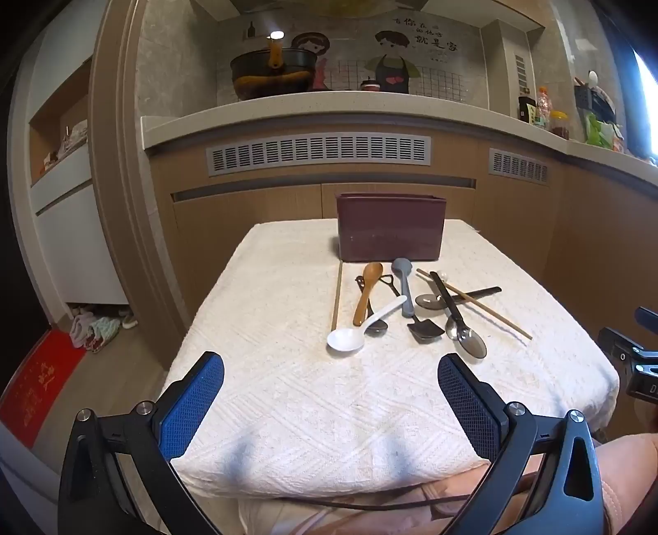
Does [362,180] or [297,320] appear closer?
[297,320]

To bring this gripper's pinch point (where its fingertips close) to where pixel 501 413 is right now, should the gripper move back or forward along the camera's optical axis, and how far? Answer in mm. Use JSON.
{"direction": "back", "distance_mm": 70}

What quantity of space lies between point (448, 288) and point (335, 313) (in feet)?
0.56

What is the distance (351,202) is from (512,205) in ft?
2.02

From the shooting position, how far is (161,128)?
0.49m

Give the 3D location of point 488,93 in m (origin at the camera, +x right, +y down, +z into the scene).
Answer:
(0.834, -0.970, 0.857)

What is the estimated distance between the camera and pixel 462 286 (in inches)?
13.59

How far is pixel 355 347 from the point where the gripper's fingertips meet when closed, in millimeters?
125

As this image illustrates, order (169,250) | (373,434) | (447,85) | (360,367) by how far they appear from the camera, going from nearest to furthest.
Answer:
(373,434) → (360,367) → (169,250) → (447,85)

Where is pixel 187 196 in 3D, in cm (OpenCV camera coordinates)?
(-41.0, -23.8, 62.0)

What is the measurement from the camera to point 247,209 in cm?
64.3

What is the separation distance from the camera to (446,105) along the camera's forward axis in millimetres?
480

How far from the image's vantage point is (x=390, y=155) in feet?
1.89

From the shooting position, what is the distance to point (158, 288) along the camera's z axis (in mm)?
634

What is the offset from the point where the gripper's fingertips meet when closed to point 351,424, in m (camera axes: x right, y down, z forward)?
(0.018, 0.081, 0.047)

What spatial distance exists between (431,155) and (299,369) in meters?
0.61

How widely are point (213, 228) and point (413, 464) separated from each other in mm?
714

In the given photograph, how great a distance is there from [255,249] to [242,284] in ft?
0.41

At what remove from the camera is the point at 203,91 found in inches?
30.49

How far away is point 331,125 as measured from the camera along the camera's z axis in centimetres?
54.1

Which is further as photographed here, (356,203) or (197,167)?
(197,167)

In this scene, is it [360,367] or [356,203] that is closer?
[360,367]

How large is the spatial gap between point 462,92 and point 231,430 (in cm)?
147.8

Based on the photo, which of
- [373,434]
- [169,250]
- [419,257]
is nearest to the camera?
[373,434]

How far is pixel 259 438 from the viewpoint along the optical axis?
0.17m

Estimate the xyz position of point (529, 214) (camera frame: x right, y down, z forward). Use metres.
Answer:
(0.672, -0.216, 0.632)

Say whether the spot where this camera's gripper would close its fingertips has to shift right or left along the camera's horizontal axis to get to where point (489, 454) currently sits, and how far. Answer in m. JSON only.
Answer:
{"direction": "right", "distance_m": 0.052}
